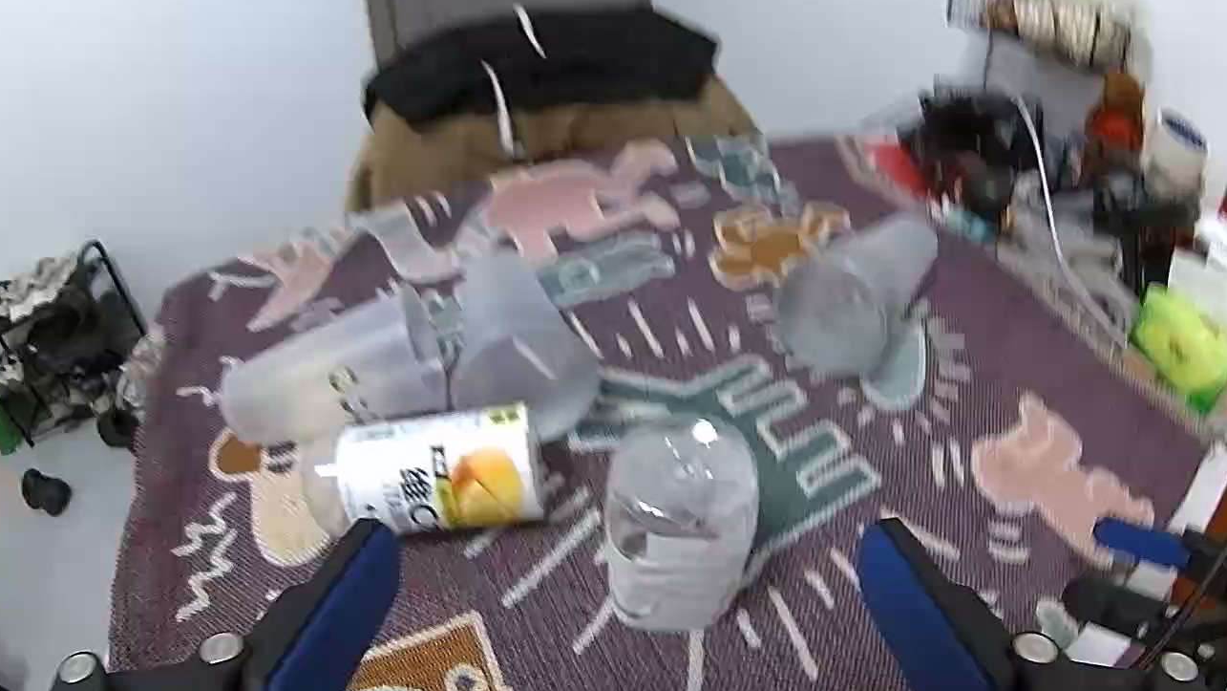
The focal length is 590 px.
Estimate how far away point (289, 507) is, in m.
0.323
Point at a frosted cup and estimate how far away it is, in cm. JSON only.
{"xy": [521, 353], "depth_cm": 32.6}
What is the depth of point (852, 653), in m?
0.255
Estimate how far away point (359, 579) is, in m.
0.094
